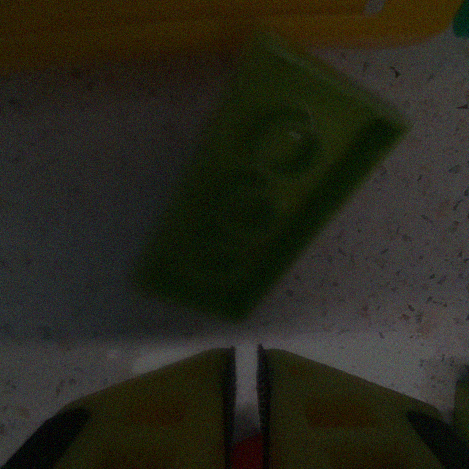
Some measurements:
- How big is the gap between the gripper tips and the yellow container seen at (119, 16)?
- around 77 millimetres
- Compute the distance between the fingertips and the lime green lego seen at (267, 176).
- around 45 millimetres
